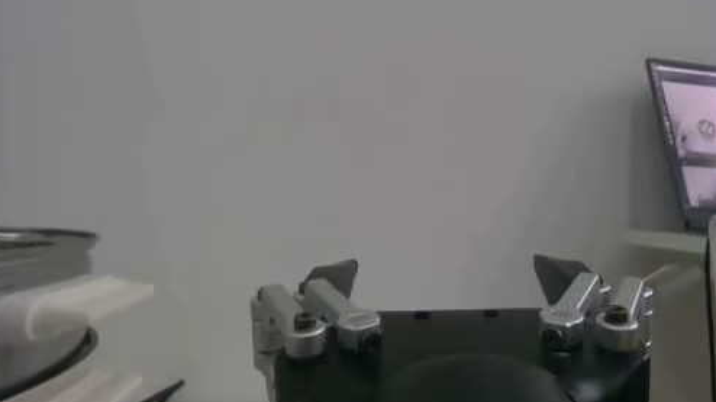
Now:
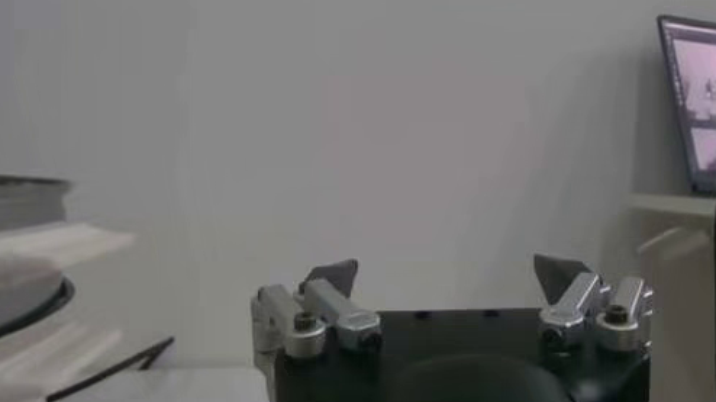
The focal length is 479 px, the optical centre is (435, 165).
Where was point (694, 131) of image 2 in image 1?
[685, 169]
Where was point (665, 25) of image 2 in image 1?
[654, 68]
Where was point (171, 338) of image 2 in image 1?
[181, 381]
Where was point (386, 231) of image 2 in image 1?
[389, 271]
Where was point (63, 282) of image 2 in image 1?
[87, 331]
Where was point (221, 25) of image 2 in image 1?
[232, 78]
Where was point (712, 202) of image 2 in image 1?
[702, 240]
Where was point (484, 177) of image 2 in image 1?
[484, 217]
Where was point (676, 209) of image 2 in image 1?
[669, 246]
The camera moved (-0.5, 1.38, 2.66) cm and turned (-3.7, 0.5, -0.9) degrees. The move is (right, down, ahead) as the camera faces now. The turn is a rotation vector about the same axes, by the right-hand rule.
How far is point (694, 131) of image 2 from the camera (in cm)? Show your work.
In image 1: (685, 169)
Lens distortion: small
Without the rotation = (685, 169) rotated by (3.7, -0.5, 0.9) degrees = (680, 142)
Disparity in x = 680 - 694 = -14 px
Pixels from centre = 680 - 435 = 245 px
Depth = (focal length * move right - pixels from centre * move ahead) / disparity = (479 * (-0.5) - 245 * 2.66) / (-14) = (-239.5 - 651.7) / (-14) = -891.2 / (-14) = 63.7 cm
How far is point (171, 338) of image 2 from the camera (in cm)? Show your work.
In image 1: (181, 381)
Lens distortion: small
Without the rotation = (181, 381) rotated by (3.7, -0.5, 0.9) degrees = (179, 342)
Disparity in x = 179 - 171 = 8 px, too small to triangulate
Depth: about 54.7 cm
